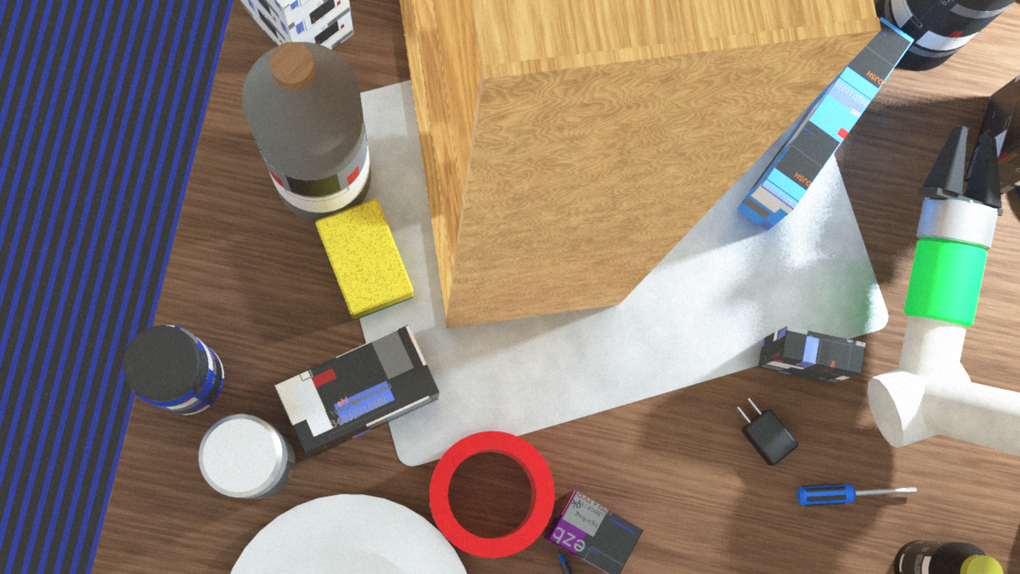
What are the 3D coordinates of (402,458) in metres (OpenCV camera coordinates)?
(-0.096, 0.153, 1.187)

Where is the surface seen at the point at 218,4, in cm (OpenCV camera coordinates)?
(-48.6, -47.1, 222.0)

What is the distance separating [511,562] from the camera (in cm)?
117.9

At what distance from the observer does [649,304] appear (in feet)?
4.022

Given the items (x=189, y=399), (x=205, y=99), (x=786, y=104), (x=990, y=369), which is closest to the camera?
(x=786, y=104)

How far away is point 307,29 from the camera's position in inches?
45.53

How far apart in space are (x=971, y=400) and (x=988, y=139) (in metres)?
0.240

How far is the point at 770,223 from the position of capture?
1221 mm

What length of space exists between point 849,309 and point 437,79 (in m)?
0.474

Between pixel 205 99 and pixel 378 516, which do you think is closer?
pixel 378 516

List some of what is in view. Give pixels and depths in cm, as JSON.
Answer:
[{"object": "jar", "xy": [173, 370], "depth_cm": 106.5}, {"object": "bottle", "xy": [309, 127], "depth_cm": 96.9}]

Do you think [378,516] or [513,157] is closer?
[513,157]

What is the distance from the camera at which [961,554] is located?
1.091 m

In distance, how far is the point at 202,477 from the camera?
3.849ft

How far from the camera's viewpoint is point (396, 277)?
1.178 m

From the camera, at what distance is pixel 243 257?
1.208 metres

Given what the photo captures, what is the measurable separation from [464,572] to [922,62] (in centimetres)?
63.9

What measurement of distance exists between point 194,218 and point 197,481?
0.781 ft
